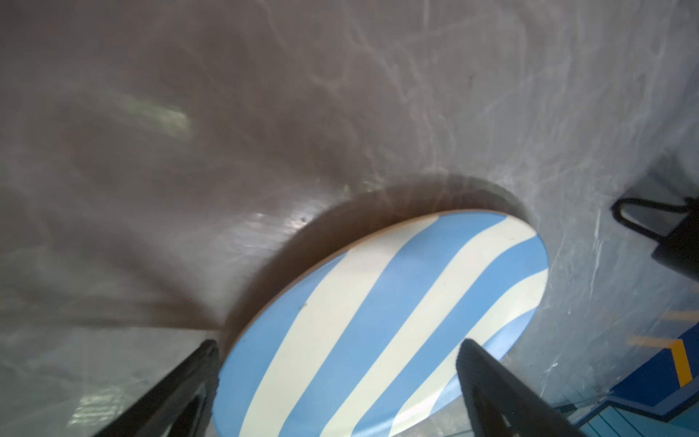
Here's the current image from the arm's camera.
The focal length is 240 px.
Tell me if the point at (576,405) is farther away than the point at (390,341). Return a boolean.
True
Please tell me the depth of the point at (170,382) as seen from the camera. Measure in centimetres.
7.0
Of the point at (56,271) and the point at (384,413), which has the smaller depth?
point at (56,271)
